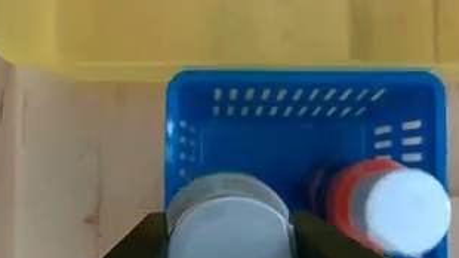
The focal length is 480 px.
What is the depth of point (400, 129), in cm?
21.8
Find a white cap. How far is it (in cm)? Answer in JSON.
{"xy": [406, 214], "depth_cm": 14.9}
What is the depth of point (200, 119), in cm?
24.2
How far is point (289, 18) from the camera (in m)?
0.25
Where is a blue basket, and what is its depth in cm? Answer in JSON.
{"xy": [274, 125], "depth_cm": 25.0}
